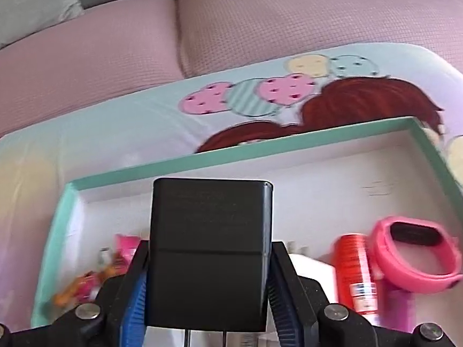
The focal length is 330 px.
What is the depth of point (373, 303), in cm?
15.3
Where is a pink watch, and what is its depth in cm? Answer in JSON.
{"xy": [413, 248], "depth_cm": 18.2}
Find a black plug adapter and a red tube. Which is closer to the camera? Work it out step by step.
Black plug adapter: pixel (209, 252), depth ~ 9.8 cm
Red tube: pixel (356, 270), depth ~ 16.6 cm
Depths: 9.8 < 16.6
Closer: black plug adapter
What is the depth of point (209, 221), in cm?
10.3
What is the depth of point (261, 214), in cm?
10.3
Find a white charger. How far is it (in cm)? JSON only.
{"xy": [314, 267], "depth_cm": 16.3}
